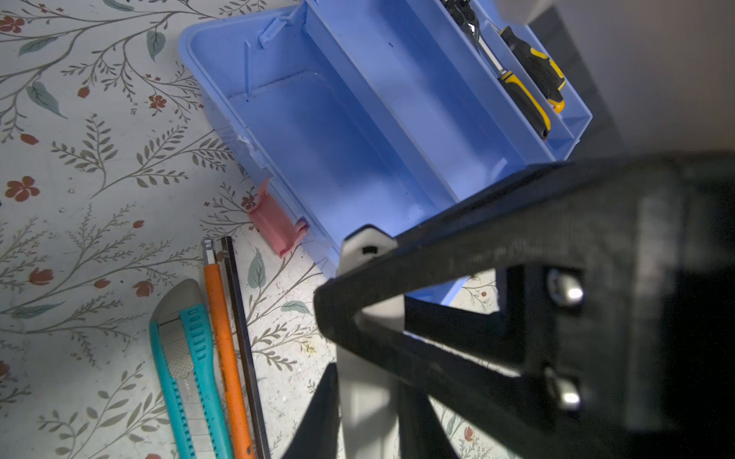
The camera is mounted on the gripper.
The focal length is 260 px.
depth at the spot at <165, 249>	20.2 centimetres
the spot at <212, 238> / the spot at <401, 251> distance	20.4 centimetres
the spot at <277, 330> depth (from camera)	21.7 centimetres
